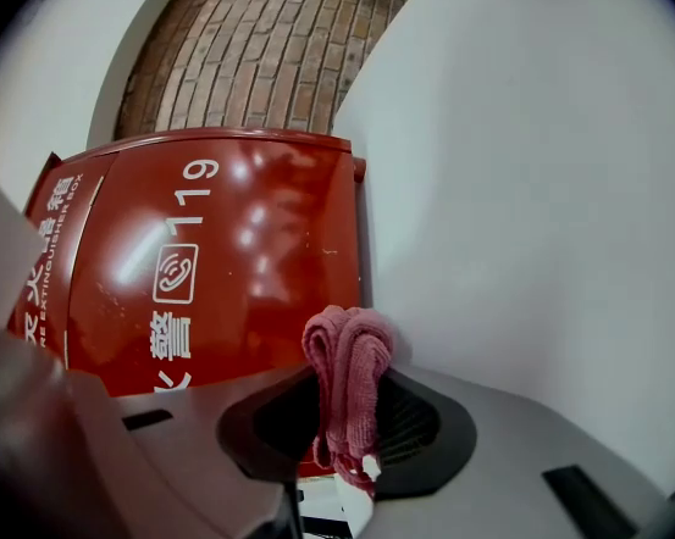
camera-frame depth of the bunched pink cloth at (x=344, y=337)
8.9 centimetres
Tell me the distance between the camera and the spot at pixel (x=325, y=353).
8.9 centimetres
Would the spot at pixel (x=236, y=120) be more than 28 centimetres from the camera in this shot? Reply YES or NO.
YES
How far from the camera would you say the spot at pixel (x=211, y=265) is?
12.7 centimetres
